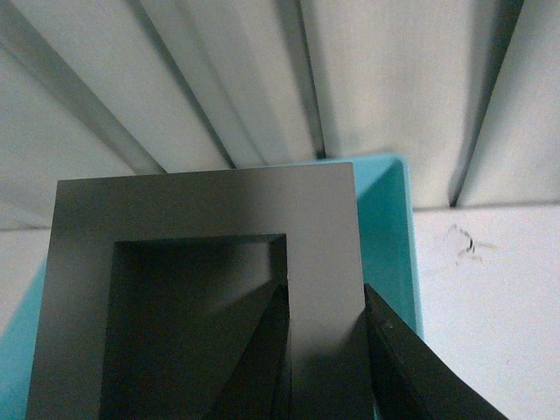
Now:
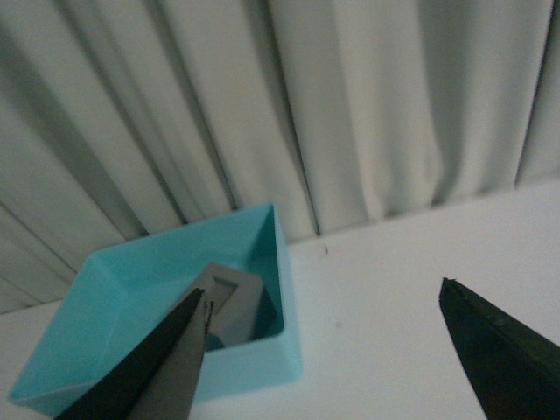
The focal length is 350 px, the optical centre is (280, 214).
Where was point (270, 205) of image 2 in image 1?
[395, 160]
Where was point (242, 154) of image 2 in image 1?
[365, 53]
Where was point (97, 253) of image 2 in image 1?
hidden
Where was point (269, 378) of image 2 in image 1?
out of view
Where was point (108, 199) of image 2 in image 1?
[100, 115]
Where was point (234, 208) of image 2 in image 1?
[320, 155]
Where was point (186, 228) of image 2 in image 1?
hidden
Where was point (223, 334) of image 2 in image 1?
out of view
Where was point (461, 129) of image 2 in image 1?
out of view
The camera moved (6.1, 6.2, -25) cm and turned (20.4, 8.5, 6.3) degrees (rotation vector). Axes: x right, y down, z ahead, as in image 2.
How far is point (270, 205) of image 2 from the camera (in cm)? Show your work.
Same point in image 1: (395, 160)
Lens distortion: small
With the camera's turn undone = (395, 160) rotated by (-20.4, -8.5, -6.3) degrees = (340, 276)
Parallax in y = 276 − 205 = 71 px
Pixels from centre = 276 − 214 = 62 px
Depth = (focal length × move down − pixels from centre × move ahead) / parallax = (350 × 6.2 − 62 × (-25)) / 71 = (2170 − (-1550)) / 71 = 3720 / 71 = 52.4 cm
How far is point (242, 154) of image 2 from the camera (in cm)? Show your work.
Same point in image 1: (365, 53)
Lens distortion: small
With the camera's turn undone = (365, 53) rotated by (-20.4, -8.5, -6.3) degrees = (296, 185)
Parallax in x = 296 − 242 = 54 px
Pixels from centre = 296 − 280 = 16 px
Depth = (focal length × move right − pixels from centre × move ahead) / parallax = (350 × 6.1 − 16 × (-25)) / 54 = (2135 − (-400)) / 54 = 2535 / 54 = 46.9 cm
